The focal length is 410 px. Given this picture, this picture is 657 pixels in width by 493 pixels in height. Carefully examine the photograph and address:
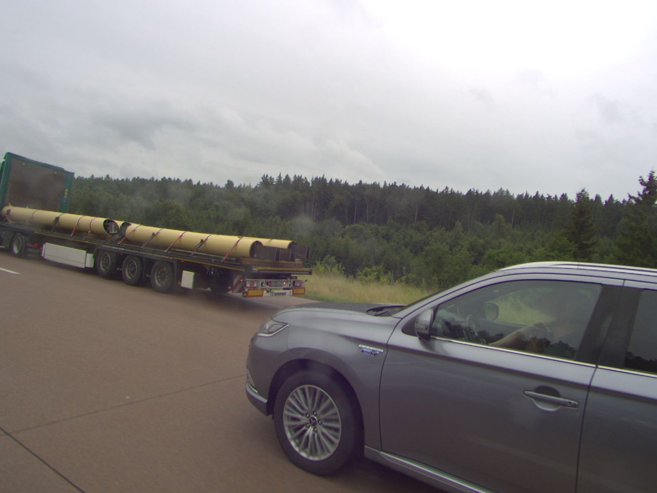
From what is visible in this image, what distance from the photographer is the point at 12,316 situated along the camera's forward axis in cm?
616

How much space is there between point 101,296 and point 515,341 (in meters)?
8.82

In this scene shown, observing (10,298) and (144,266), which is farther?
(144,266)

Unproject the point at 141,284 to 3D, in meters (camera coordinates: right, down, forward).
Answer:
(-5.62, 1.11, 12.23)

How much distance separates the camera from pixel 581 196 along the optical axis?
40877mm

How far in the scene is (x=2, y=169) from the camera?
16.7 m

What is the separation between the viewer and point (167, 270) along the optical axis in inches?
425

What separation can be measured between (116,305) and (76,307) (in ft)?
2.33

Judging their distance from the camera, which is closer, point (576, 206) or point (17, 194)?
point (17, 194)

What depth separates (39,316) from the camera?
640 cm

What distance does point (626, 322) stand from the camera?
6.76 feet

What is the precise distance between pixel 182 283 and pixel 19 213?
9.60 meters

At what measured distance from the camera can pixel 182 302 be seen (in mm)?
9634

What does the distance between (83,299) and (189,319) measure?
258 centimetres

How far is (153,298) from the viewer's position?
32.3 feet

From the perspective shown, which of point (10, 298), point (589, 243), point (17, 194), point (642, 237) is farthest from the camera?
point (589, 243)

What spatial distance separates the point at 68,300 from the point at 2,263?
6860mm

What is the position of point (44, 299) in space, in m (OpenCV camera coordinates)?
(-5.52, 1.00, 7.93)

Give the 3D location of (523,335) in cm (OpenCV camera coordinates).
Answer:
(143, 63, 294)

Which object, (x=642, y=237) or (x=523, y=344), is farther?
(x=642, y=237)

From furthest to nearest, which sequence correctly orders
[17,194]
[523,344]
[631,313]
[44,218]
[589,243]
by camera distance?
[589,243] > [17,194] > [44,218] > [523,344] > [631,313]

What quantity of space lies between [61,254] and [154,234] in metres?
4.17

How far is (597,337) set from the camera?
205 cm
